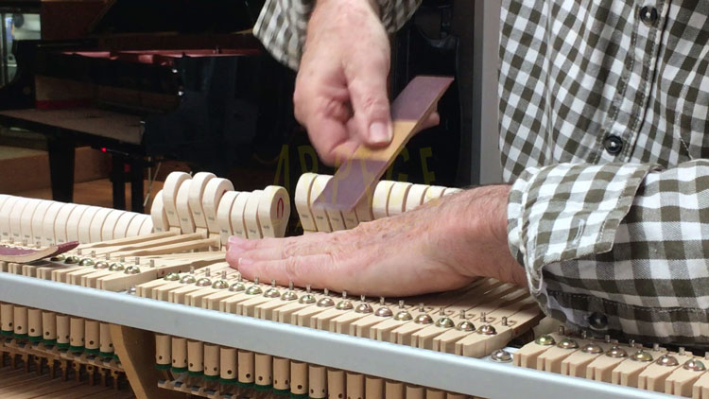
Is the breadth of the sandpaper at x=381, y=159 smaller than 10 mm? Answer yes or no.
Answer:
No
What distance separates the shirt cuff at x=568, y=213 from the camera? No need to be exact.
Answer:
Roughly 1076 mm
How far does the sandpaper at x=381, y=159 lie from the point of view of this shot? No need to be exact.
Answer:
Roughly 1208 mm
